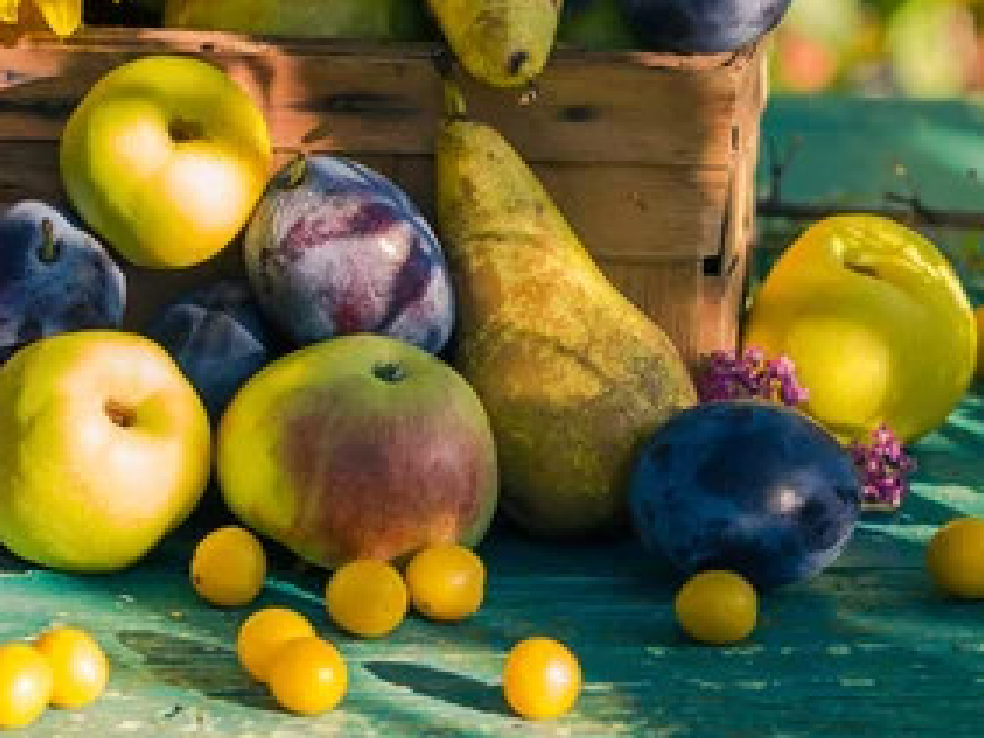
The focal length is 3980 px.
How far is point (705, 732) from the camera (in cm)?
95.9
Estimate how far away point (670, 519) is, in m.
1.043
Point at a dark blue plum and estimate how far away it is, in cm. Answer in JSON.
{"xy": [747, 491], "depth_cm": 103.4}
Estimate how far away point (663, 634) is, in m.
1.020
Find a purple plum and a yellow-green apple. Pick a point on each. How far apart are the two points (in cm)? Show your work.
Purple plum: pixel (348, 257), depth ≈ 109.7 cm
Yellow-green apple: pixel (358, 452), depth ≈ 104.1 cm
Gap in the image plane ≈ 5.1 cm
Depth gap = 109.7 - 104.1 = 5.6 cm
Straight-line distance = √(gap in the image plane² + depth gap²) = √(5.1² + 5.6²) = 7.6 cm
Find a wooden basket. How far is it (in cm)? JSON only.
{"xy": [309, 96], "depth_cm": 114.2}
